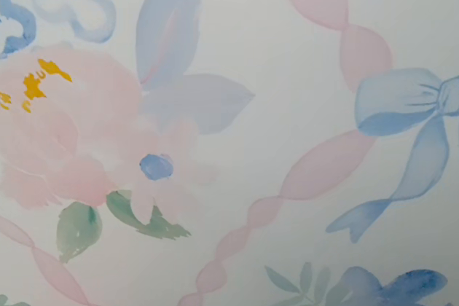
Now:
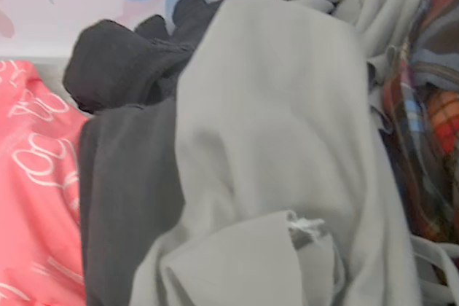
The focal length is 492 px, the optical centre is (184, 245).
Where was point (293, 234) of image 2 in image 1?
out of view
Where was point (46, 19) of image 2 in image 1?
out of view
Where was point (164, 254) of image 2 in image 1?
out of view
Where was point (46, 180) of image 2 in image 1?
out of view
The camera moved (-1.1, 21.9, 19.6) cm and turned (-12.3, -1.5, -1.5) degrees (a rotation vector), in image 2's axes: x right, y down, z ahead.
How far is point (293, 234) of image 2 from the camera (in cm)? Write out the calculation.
Same point in image 1: out of view, so can't triangulate
Estimated depth ~ 16.7 cm
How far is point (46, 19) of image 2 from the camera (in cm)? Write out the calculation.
Same point in image 1: out of view, so can't triangulate
Estimated depth ~ 50.6 cm
